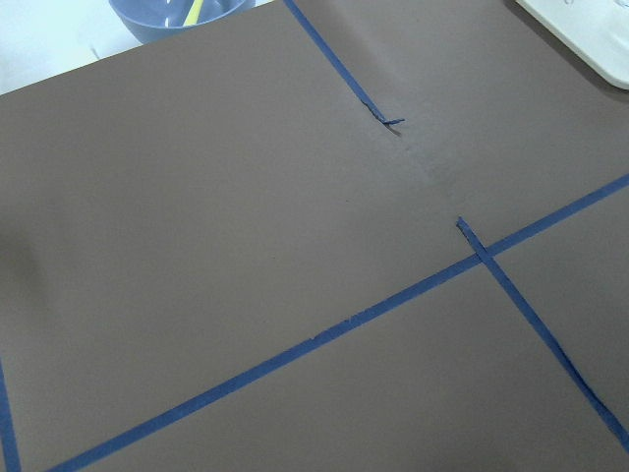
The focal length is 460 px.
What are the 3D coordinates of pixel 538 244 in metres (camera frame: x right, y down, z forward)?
(0.197, 0.005, 0.404)

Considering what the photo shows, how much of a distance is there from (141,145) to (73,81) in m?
0.128

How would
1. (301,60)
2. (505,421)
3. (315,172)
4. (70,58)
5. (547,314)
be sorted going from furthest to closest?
1. (70,58)
2. (301,60)
3. (315,172)
4. (547,314)
5. (505,421)

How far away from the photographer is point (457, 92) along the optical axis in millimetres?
489

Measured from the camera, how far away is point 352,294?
1.265ft

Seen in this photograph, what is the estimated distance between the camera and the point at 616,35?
1.716ft

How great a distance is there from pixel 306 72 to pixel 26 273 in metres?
0.342

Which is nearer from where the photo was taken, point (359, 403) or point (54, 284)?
point (359, 403)

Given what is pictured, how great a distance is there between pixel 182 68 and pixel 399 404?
0.415 m

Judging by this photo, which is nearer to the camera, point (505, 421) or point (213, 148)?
point (505, 421)

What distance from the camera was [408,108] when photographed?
1.575ft

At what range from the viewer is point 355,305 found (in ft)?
1.249

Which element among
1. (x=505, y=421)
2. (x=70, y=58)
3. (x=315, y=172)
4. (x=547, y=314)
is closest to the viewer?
(x=505, y=421)

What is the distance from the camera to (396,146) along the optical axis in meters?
0.458

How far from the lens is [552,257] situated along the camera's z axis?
39.9 cm

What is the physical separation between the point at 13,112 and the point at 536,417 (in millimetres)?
572

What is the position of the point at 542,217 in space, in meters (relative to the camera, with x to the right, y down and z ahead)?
(0.207, -0.019, 0.417)

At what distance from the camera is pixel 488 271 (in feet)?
1.290

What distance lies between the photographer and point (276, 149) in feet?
1.500

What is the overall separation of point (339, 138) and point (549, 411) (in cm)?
30.2

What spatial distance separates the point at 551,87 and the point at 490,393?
0.338 m

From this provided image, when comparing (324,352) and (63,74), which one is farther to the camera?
(63,74)

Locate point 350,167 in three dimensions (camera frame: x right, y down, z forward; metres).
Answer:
(0.035, -0.069, 0.446)
